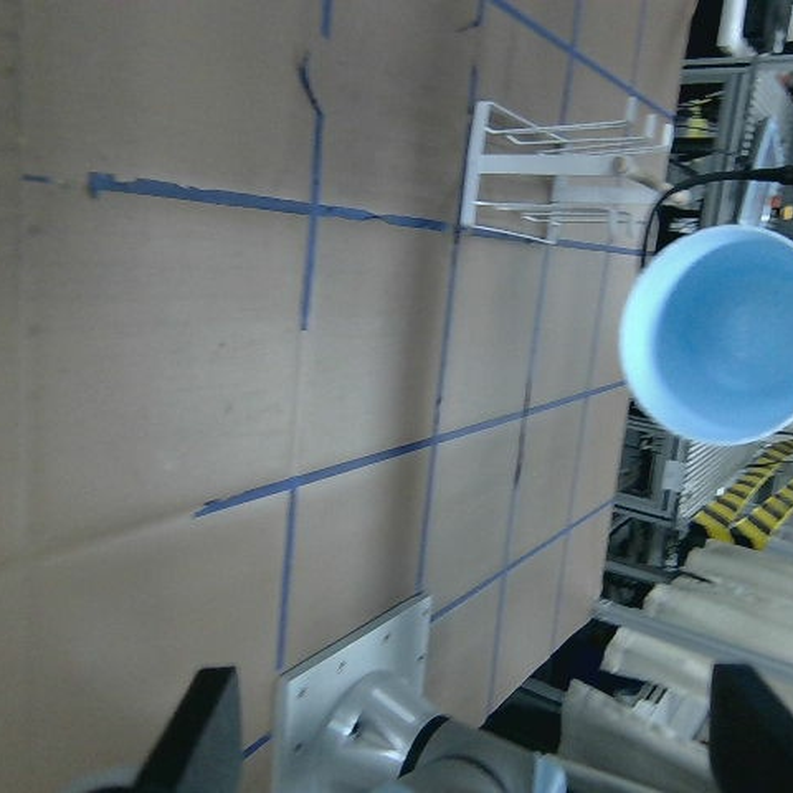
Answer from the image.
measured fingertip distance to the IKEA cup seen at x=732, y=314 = 246 mm.
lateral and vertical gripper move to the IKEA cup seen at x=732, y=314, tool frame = Right by 130 mm and up by 76 mm.
